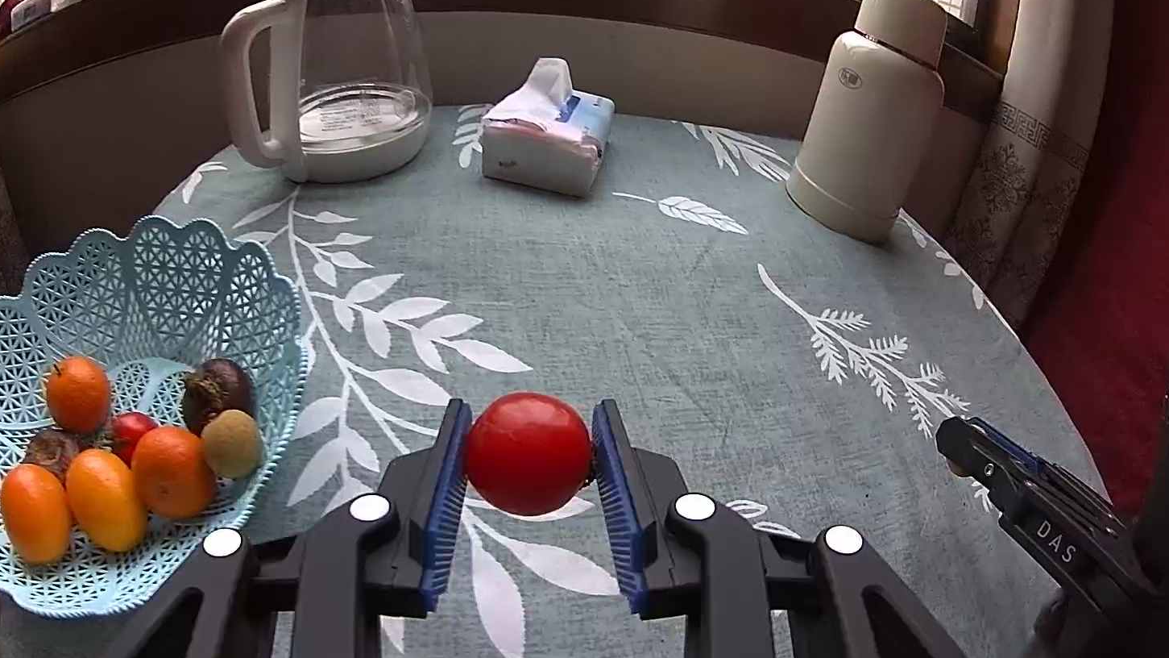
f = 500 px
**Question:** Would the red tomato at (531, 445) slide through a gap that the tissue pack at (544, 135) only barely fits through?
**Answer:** Yes

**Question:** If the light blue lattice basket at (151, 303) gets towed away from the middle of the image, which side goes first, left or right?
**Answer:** Left

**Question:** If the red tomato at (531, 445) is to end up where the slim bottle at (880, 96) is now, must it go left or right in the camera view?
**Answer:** Right

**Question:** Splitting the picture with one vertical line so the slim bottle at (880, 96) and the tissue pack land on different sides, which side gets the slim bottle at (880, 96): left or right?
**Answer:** Right

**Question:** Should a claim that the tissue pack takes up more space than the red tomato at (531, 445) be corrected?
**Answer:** No

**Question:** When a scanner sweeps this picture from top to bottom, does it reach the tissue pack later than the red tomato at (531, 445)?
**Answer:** No

